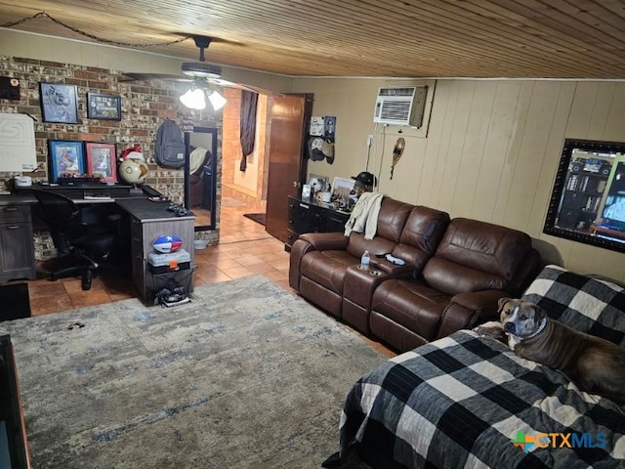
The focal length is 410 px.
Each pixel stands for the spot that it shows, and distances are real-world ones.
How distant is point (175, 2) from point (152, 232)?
7.28ft

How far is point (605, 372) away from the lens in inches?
82.4

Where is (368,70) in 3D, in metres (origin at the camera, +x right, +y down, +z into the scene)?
(0.55, -1.61, 4.03)

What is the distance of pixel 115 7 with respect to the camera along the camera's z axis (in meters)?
2.19

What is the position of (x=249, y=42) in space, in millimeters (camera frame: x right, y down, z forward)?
(-463, -1410, 3016)

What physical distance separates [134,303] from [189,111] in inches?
97.8

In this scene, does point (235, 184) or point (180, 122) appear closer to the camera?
point (180, 122)

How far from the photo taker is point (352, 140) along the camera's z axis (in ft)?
16.5

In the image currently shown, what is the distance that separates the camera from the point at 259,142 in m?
7.59

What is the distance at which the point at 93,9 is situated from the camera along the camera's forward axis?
2318 mm

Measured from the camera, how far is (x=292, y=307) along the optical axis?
392 centimetres

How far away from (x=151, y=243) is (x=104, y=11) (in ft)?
6.46

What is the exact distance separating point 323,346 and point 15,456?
214 cm

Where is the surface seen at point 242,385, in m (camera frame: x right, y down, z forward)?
(-0.46, 1.00, 2.73)

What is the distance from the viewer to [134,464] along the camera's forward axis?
6.74ft

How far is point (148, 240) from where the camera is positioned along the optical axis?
371 cm

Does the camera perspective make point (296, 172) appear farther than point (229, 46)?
Yes

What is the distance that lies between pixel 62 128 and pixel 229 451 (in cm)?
380

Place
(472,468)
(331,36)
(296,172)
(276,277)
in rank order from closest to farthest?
1. (472,468)
2. (331,36)
3. (276,277)
4. (296,172)

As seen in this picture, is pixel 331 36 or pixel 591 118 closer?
pixel 331 36

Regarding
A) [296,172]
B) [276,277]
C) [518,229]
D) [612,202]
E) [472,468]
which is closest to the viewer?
[472,468]

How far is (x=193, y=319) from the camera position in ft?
11.6

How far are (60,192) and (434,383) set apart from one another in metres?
3.94
